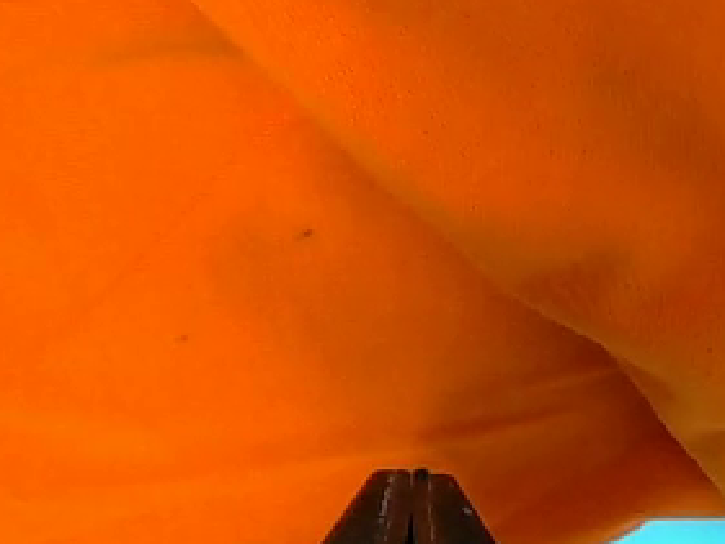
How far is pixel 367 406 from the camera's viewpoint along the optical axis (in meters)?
0.156

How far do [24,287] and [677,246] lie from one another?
0.093m

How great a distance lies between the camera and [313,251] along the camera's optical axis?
0.146 meters

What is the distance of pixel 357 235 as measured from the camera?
0.477 ft

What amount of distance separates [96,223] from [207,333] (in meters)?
0.022

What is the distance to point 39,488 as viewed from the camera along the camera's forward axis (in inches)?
6.58

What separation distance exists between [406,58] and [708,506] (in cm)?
9.1

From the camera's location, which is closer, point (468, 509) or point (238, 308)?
point (468, 509)

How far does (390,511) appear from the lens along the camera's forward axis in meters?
0.121

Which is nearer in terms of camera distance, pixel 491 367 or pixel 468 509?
pixel 468 509

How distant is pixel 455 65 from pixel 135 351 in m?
0.067

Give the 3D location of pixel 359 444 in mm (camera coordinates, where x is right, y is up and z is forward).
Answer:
(0, -27, 159)

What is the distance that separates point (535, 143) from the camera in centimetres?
12.6

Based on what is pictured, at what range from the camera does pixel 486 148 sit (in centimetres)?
12.6

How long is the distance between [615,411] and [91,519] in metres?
0.088

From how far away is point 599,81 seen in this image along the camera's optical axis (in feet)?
0.410

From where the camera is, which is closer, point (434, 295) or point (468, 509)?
point (468, 509)

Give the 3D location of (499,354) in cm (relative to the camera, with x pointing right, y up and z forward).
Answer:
(2.1, -1.3, 15.3)

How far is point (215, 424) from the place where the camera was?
0.521ft

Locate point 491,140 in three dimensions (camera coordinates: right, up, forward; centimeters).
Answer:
(1.6, 1.6, 12.5)
